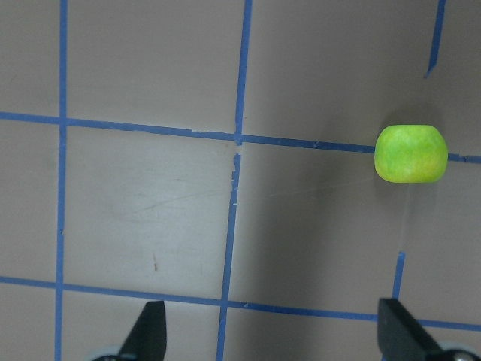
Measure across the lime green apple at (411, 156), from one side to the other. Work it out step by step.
Actual size: about 6.8 cm
Opposite edges: (411, 125), (411, 182)
Size in pixels = 182 - 125 = 57 px
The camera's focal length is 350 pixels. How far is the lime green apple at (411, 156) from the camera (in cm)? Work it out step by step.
Depth = focal length * actual size / size in pixels = 350 * 6.8 / 57 = 41.8 cm
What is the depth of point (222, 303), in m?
0.501
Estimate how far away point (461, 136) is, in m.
0.463
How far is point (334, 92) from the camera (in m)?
0.460
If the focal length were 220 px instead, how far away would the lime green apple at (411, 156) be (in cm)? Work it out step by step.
Depth = focal length * actual size / size in pixels = 220 * 6.8 / 57 = 26.2 cm
